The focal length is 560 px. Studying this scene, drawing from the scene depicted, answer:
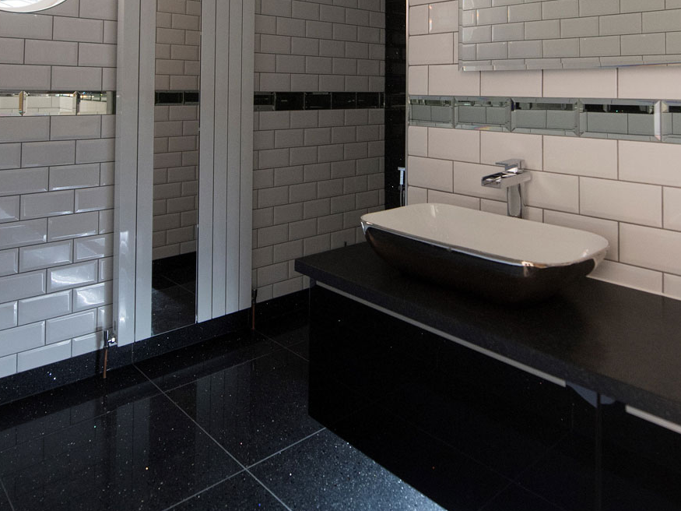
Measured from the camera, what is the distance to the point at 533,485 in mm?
1351

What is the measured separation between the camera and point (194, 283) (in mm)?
3204

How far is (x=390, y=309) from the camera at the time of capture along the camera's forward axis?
1.63 m

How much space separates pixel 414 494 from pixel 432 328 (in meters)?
0.86

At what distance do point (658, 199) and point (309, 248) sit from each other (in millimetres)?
2483

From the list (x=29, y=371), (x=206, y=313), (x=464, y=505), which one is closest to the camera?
(x=464, y=505)

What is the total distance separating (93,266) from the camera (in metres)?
2.85

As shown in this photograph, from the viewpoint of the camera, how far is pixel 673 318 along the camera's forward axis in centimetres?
147

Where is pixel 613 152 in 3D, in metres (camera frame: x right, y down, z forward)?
(0.83, -0.31, 1.69)

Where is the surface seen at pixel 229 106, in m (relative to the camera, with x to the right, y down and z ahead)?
(-0.62, -0.84, 3.13)

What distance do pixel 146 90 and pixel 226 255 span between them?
101 centimetres

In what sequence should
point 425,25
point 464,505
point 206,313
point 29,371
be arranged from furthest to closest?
1. point 206,313
2. point 29,371
3. point 425,25
4. point 464,505

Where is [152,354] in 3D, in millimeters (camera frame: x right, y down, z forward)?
(-1038, 542, 3143)

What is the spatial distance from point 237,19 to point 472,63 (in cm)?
161

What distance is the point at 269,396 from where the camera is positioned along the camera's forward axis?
9.12 ft

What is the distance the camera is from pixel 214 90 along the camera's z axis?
304 centimetres

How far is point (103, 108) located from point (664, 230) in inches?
97.7

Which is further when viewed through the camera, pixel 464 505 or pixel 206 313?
pixel 206 313

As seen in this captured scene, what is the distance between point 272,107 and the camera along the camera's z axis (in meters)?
3.44

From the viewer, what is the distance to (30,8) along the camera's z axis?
2526 millimetres

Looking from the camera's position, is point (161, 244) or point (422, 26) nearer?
point (422, 26)

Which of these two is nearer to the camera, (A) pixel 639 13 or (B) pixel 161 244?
(A) pixel 639 13

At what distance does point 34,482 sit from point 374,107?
3.00m
